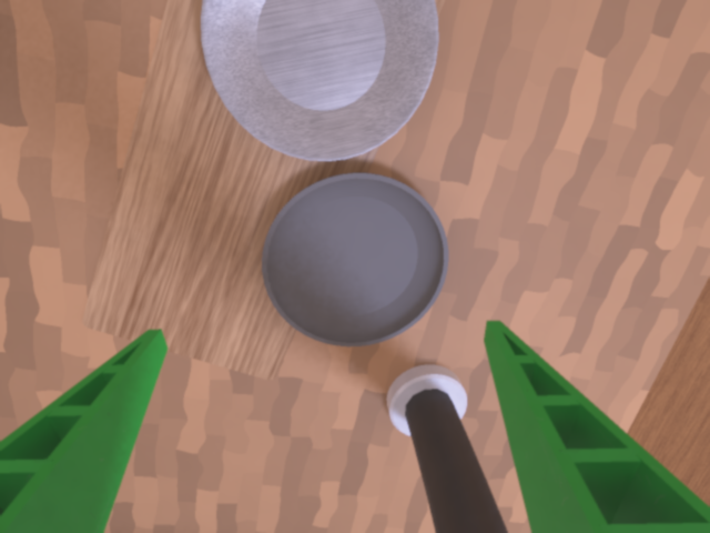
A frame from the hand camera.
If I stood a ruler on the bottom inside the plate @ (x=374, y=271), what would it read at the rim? 0.02 m.
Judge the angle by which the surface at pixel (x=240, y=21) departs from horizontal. 24 deg.
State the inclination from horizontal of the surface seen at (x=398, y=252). 0 deg.
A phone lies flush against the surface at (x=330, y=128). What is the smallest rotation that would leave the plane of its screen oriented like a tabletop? 25 deg.
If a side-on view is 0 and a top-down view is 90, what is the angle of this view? 66 deg.
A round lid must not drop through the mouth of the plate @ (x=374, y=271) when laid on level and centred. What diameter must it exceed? 0.17 m.
